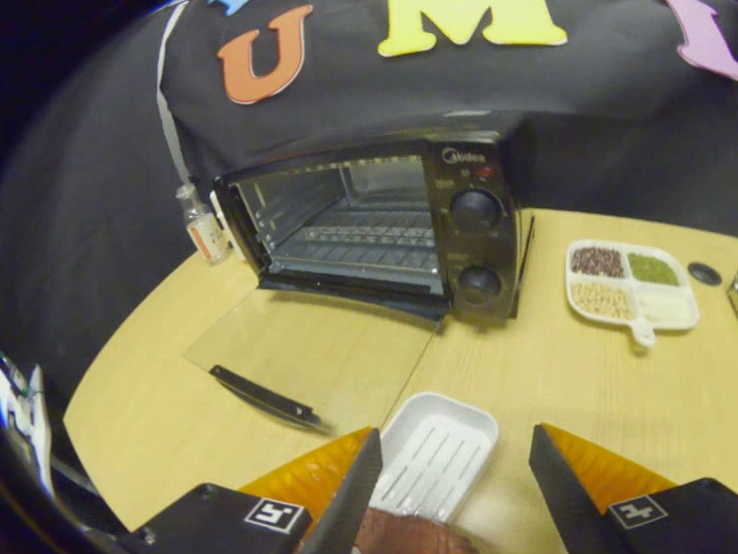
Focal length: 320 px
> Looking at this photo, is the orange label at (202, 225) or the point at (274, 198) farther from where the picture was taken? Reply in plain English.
The orange label at (202, 225) is farther.
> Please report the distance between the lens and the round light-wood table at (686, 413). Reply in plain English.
The depth is 135 millimeters.
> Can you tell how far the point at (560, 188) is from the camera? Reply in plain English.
I'd estimate 498 millimeters.
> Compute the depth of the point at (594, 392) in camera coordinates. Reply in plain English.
Approximately 195 millimeters.
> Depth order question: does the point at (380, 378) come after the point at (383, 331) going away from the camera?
Nope.
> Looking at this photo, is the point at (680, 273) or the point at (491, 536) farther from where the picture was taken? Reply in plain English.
The point at (680, 273) is farther.
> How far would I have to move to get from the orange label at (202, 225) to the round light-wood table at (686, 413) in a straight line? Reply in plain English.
Roughly 759 millimeters in a straight line.
